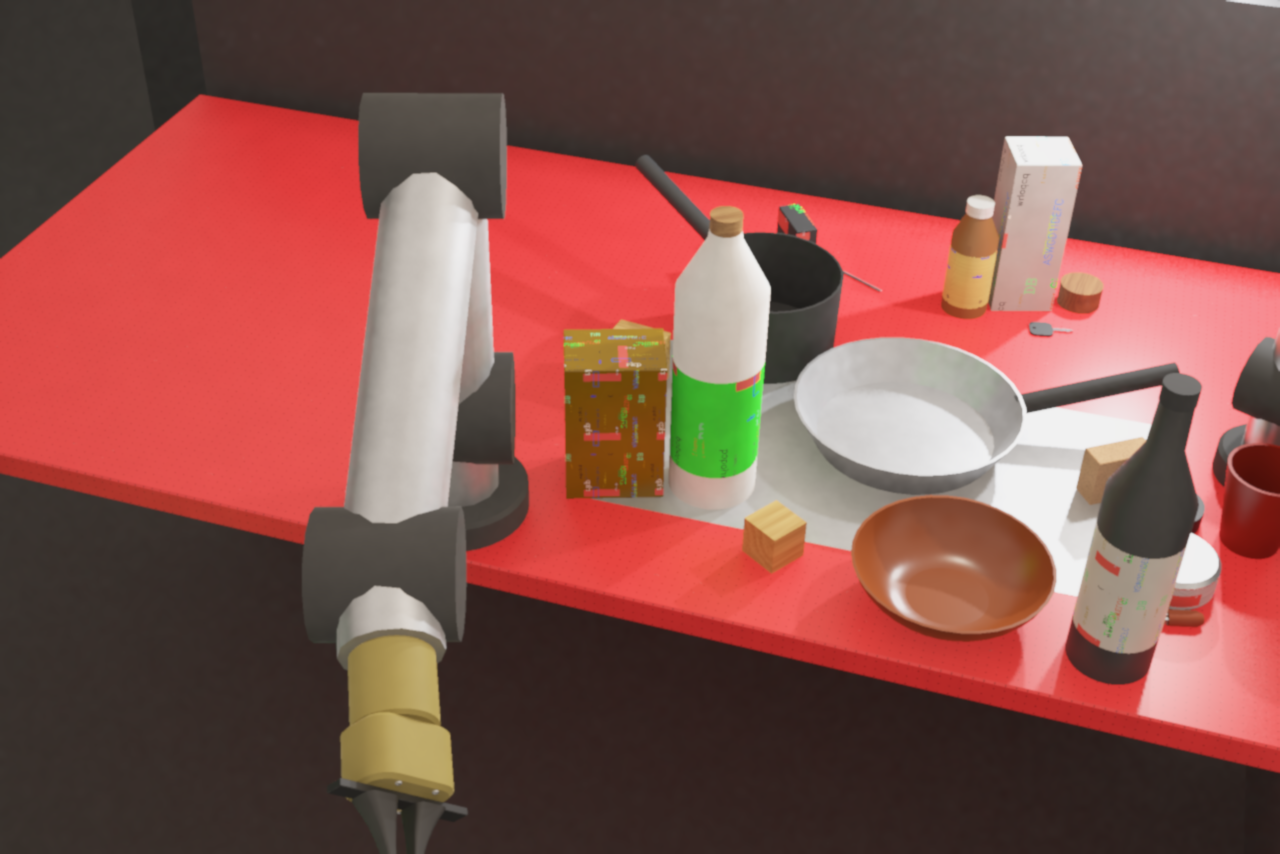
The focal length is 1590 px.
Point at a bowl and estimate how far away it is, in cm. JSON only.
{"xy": [953, 567], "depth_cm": 151.8}
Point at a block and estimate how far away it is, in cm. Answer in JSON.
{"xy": [774, 536], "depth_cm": 149.2}
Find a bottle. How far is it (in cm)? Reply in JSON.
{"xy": [718, 368], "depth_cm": 148.1}
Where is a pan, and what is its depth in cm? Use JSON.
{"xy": [928, 411], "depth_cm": 171.4}
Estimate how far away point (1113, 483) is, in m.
1.319
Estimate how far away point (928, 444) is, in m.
1.669
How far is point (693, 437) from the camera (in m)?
1.538
